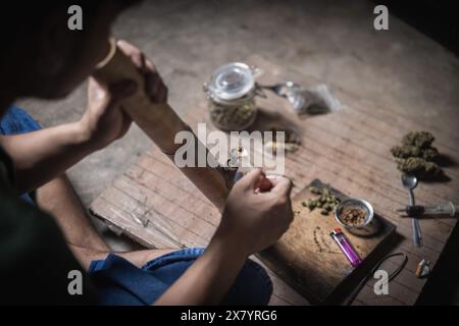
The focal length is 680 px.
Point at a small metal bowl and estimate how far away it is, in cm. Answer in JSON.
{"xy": [357, 205], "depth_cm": 118.5}
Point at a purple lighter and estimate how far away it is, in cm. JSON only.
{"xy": [346, 247], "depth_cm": 113.8}
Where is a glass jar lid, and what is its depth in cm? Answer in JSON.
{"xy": [232, 82], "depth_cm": 129.8}
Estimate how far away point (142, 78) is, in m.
0.948
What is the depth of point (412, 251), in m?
1.163
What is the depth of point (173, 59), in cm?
172.5
